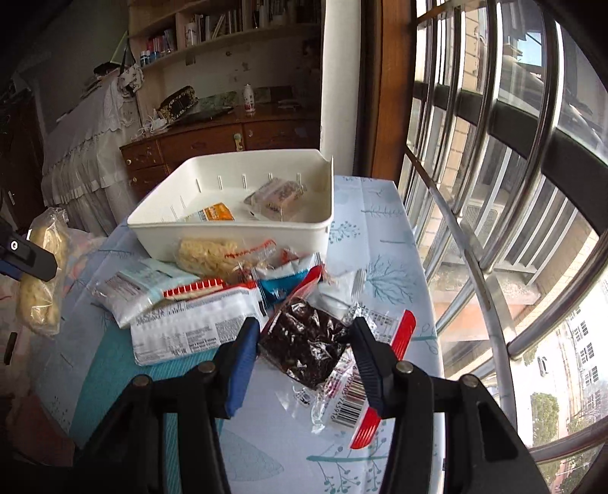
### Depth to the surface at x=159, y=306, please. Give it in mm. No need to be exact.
Roughly 219 millimetres

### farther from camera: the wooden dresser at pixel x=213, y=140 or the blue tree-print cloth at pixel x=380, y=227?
The wooden dresser

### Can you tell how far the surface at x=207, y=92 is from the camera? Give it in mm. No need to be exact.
Roughly 1122 millimetres

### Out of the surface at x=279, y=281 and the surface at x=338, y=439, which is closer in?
The surface at x=338, y=439

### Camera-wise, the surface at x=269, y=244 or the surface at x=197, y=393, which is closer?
The surface at x=197, y=393

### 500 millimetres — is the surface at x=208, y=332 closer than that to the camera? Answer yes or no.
Yes

